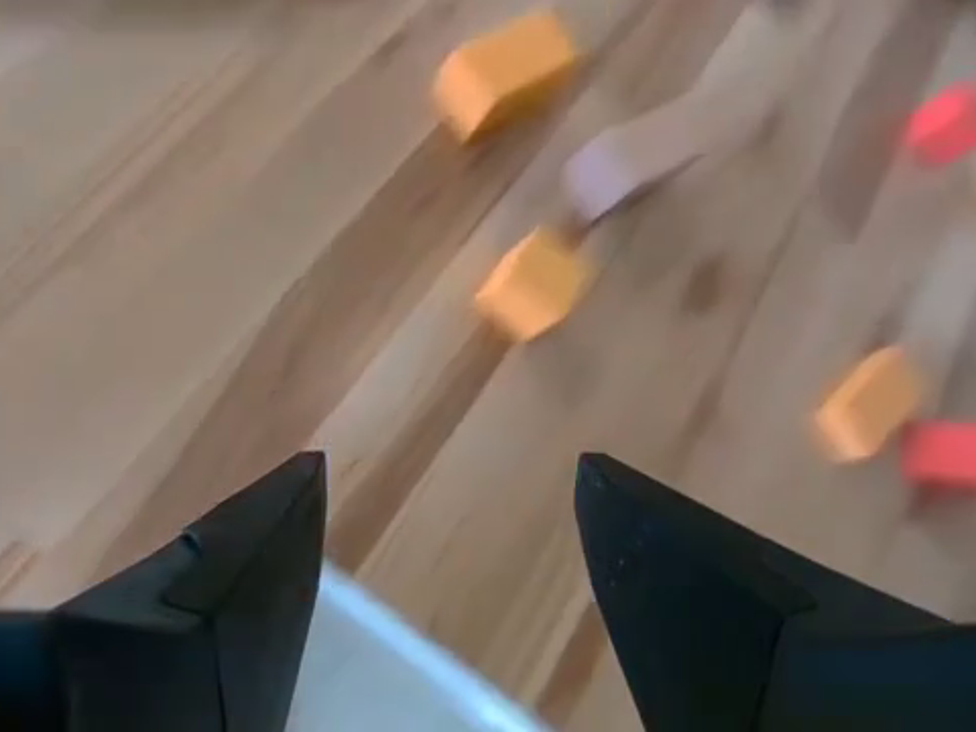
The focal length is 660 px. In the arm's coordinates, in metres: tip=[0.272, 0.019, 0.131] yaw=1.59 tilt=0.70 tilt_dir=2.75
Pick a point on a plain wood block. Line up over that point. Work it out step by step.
Plain wood block: pixel (873, 403)
Going straight down, the gripper lands at: (303, 532)
Gap right in the image: about 0.283 m
Gap up in the image: about 0.066 m
Image right, in the arm's axes = (cos(yaw), sin(yaw)) = (cos(1.59), sin(1.59)) = (-0.019, 1.000)
Image up, in the arm's axes = (-sin(yaw), cos(yaw)) = (-1.000, -0.019)
Move = gap right * image right + gap up * image up = 0.283 * (-0.019, 1.000) + 0.066 * (-1.000, -0.019) = (-0.071, 0.282) m
New position = tip + move = (0.272, 0.019) + (-0.071, 0.282) = (0.201, 0.301) m
Length of the move = sqrt((-0.071)^2 + 0.282^2) = 0.291 m
Lined up before the move (within 0.02 m)? 0.291 >= 0.02, so no
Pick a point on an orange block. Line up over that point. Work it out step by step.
Orange block: pixel (511, 68)
Going straight down, the gripper lands at: (303, 532)
Gap right in the image: about 0.077 m
Gap up in the image: about 0.198 m
Image right, in the arm's axes = (cos(yaw), sin(yaw)) = (cos(1.59), sin(1.59)) = (-0.019, 1.000)
Image up, in the arm's axes = (-sin(yaw), cos(yaw)) = (-1.000, -0.019)
Move = gap right * image right + gap up * image up = 0.077 * (-0.019, 1.000) + 0.198 * (-1.000, -0.019) = (-0.199, 0.073) m
New position = tip + move = (0.272, 0.019) + (-0.199, 0.073) = (0.073, 0.092) m
Length of the move = sqrt((-0.199)^2 + 0.073^2) = 0.212 m
Lined up before the move (within 0.02 m)? 0.212 >= 0.02, so no
